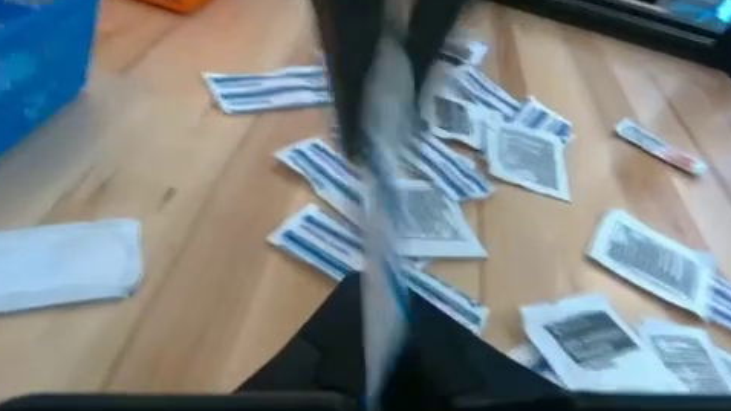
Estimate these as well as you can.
(1) When you look at this picture and think about how far things are from the camera, which would you say is nearer, pixel (201, 3) or pixel (361, 364)?
Solution: Pixel (361, 364).
(2) Next: depth of pixel (54, 367) minus depth of pixel (419, 34).
Solution: About 0.040 m.
(3) Checking: how far is pixel (511, 20) from my camera right now?
Solution: About 0.493 m.
(4) What's the extra depth of pixel (577, 248) beyond pixel (66, 295)?
Solution: About 0.094 m.
(5) What distance is there between pixel (577, 248) and pixel (201, 3)?
Solution: About 0.291 m.
